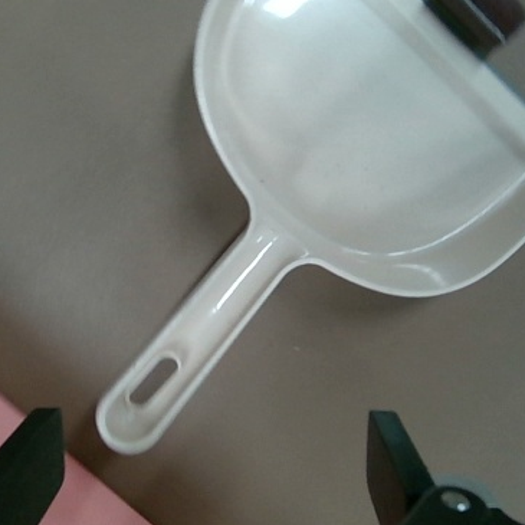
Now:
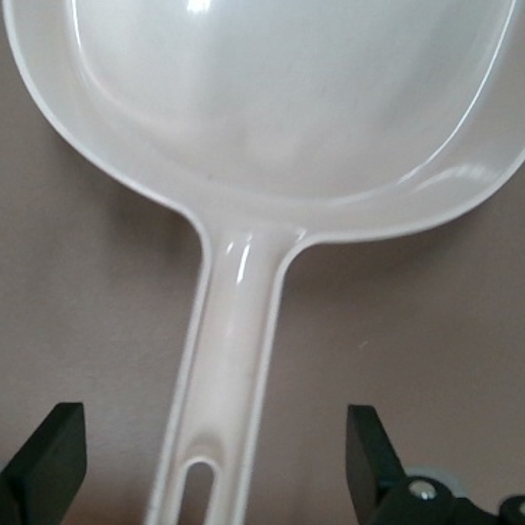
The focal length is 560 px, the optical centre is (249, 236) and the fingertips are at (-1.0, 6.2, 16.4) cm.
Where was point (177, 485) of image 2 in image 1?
[149, 364]
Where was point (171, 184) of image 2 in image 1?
[241, 172]
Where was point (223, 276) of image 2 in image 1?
[246, 254]
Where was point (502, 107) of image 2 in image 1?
[472, 244]
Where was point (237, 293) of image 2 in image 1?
[248, 269]
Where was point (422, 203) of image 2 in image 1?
[392, 276]
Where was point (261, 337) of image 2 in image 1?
[250, 304]
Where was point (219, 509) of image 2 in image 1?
[166, 395]
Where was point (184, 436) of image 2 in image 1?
[173, 337]
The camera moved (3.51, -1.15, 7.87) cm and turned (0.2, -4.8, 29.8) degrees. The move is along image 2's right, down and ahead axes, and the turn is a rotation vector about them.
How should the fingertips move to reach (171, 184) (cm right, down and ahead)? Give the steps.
Match in image 1: (241, 172)
Lens distortion: small
With the camera's turn undone = (241, 172) rotated by (-0.2, 4.8, -29.8) degrees = (256, 174)
Shift in x = 256 - 171 = 85 px
Pixels from centre = 256 - 249 = 7 px
Depth = (focal length * move right - pixels from centre * move ahead) / shift = (560 * 3.51 - 7 * 7.87) / 85 = (1965.6 - 55.09) / 85 = 1910.51 / 85 = 22.5 cm
Right of the camera = (x - centre x) * depth / focal length = (171 - 249) * 22.5 / 560 = -3.1 cm
Down from the camera = (y - centre y) * depth / focal length = (184 - 236) * 22.5 / 560 = -2.1 cm
From the fingertips = (right, down, depth) - fingertips = (-3.1, -2.1, 22.5) - (-1.0, 6.2, 16.4) = (-2.1, -8.3, 6.1) cm
Between the fingers? no
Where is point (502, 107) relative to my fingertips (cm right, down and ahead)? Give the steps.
Match in image 1: (472, 244)
Lens distortion: small, but the point shifts too little to triangulate reliably
Depth ≈ 25.4 cm
Right of the camera = (x - centre x) * depth / focal length = (502 - 249) * 25.4 / 560 = 11.5 cm
Down from the camera = (y - centre y) * depth / focal length = (107 - 236) * 25.4 / 560 = -5.9 cm
From the fingertips = (right, down, depth) - fingertips = (11.5, -5.9, 25.4) - (-1.0, 6.2, 16.4) = (12.5, -12.1, 9.0) cm
Between the fingers? no
